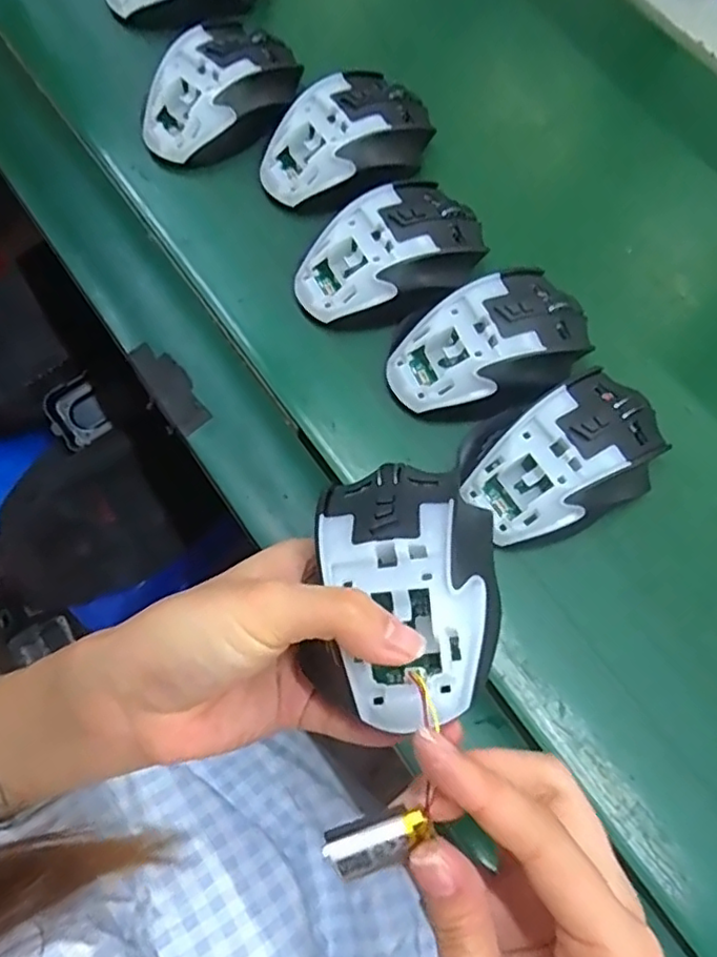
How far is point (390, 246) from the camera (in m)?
0.352
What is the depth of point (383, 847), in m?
0.182
